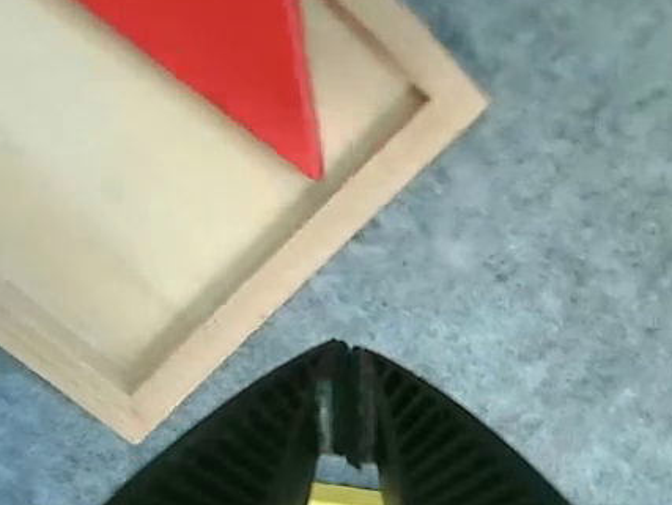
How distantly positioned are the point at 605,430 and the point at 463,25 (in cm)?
11.4

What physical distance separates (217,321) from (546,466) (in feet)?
0.322

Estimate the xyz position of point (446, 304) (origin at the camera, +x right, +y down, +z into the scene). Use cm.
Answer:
(2.8, 1.3, 17.8)

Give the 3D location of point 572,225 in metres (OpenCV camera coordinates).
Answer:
(0.058, -0.007, 0.171)

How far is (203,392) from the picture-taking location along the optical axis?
18.9 cm

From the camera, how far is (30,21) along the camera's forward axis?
0.516 ft

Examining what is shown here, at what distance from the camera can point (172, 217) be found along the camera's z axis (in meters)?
0.171

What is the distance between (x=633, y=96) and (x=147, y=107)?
0.111m

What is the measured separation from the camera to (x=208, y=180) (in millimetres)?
168

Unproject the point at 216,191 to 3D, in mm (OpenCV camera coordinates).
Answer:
(-28, -14, 168)

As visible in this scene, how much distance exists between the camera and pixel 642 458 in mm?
192

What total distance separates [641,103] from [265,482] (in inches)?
4.82

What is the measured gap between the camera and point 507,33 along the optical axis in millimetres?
156

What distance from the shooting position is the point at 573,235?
17.1cm

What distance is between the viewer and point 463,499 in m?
0.090

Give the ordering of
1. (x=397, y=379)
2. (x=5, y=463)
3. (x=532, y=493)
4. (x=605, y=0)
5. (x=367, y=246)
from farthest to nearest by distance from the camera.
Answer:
1. (x=5, y=463)
2. (x=367, y=246)
3. (x=605, y=0)
4. (x=397, y=379)
5. (x=532, y=493)

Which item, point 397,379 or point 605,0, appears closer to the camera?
point 397,379

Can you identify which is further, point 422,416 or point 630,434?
point 630,434

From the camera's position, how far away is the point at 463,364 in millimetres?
184

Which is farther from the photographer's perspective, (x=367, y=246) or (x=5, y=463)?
(x=5, y=463)

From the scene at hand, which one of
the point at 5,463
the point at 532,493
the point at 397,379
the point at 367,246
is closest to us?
the point at 532,493

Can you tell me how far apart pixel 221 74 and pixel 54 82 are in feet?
0.128
